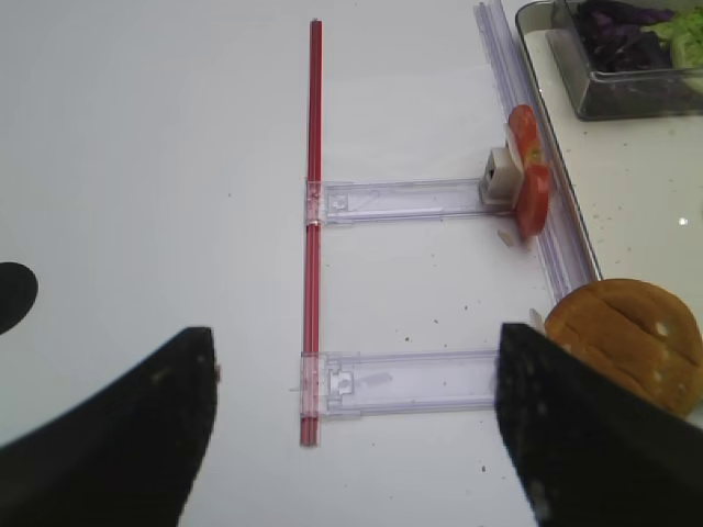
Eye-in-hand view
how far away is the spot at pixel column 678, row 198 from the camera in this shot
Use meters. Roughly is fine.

Close to 0.40 meters.

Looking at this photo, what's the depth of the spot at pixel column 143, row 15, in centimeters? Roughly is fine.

I'd say 55 centimeters.

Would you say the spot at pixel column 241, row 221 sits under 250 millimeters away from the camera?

Nope

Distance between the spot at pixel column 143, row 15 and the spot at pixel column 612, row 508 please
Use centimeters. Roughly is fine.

approx 60 centimeters

